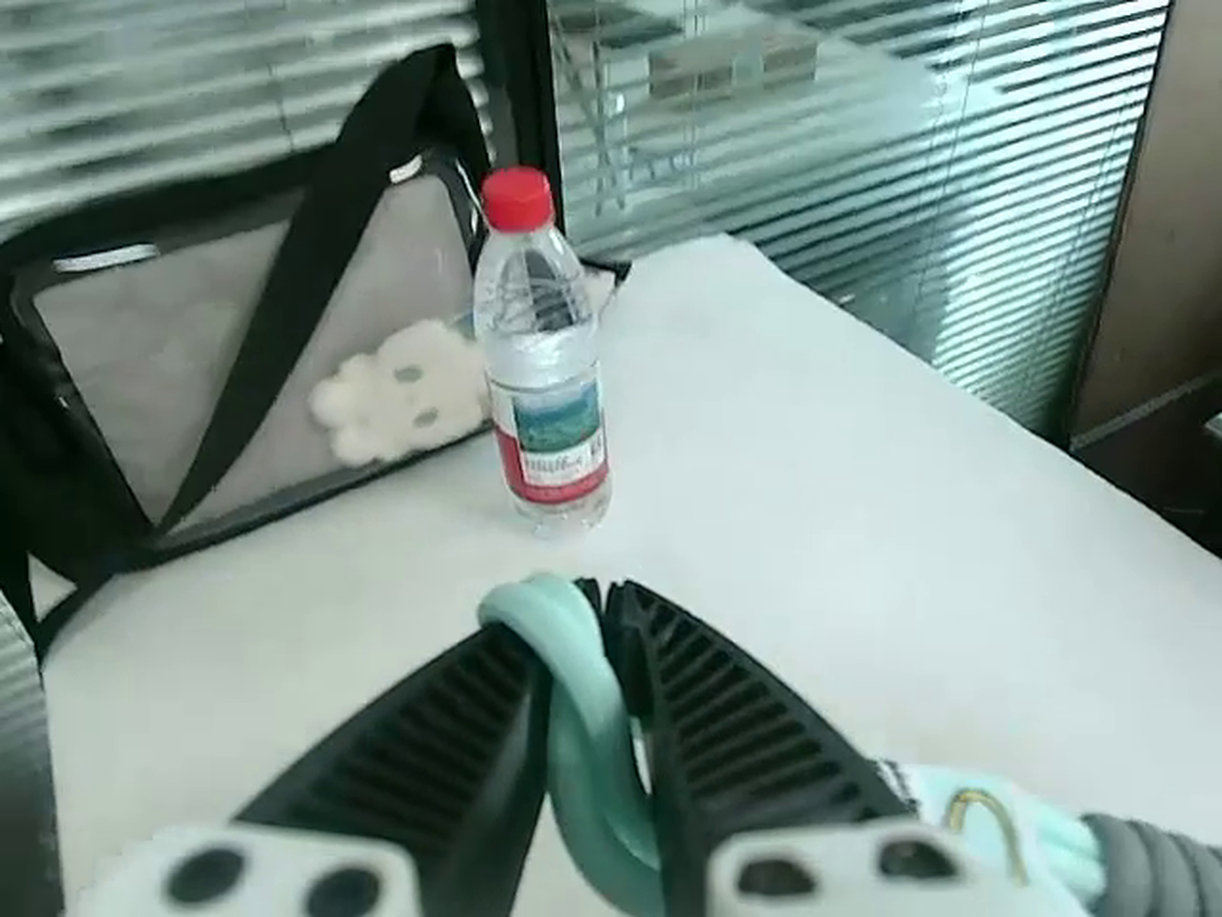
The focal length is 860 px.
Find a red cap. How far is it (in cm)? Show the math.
Location: (518, 197)
Edge pixels: (482, 199), (552, 199)
Size in pixels = 552 − 482 = 70 px
Actual size ≈ 3.2 cm
Distance from the camera = focal length × actual size / size in pixels = 860 × 3.2 / 70 = 39.3 cm
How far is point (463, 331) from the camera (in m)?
0.535
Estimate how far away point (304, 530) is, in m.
0.544
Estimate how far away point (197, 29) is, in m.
0.539
